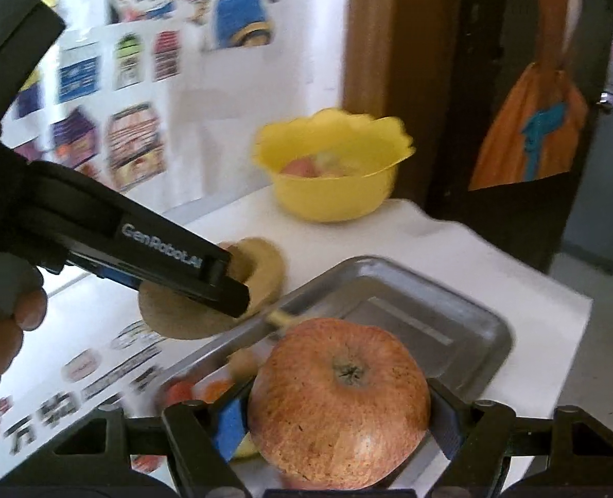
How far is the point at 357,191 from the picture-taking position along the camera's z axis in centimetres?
44.9

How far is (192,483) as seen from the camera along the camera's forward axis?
2.19 inches

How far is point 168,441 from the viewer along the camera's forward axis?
3.09 inches

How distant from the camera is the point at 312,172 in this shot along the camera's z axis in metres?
0.518

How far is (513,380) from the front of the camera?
0.296 m

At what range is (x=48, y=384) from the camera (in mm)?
288

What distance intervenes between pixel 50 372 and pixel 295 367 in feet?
1.070

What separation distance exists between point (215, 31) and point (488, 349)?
1.595 feet

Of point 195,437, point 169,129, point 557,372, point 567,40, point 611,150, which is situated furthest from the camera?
point 611,150

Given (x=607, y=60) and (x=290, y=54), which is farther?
(x=607, y=60)

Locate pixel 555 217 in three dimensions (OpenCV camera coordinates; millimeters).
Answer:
(887, -139, 1183)

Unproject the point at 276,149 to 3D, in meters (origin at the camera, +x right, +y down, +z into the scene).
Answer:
(-0.045, -0.146, 0.551)

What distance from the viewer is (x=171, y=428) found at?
0.076 meters

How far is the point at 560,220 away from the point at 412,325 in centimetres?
123.5

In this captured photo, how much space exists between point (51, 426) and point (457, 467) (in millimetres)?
333

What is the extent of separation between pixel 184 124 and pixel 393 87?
0.308m

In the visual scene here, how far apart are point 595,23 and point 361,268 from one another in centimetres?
111.9

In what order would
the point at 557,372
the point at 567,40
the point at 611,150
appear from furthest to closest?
1. the point at 611,150
2. the point at 567,40
3. the point at 557,372

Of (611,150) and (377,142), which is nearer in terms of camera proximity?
(377,142)

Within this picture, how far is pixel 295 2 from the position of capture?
1.649 feet

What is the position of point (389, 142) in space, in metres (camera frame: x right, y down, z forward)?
(0.115, -0.153, 0.526)

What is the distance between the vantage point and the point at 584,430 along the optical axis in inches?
2.47

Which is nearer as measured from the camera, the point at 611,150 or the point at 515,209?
the point at 515,209
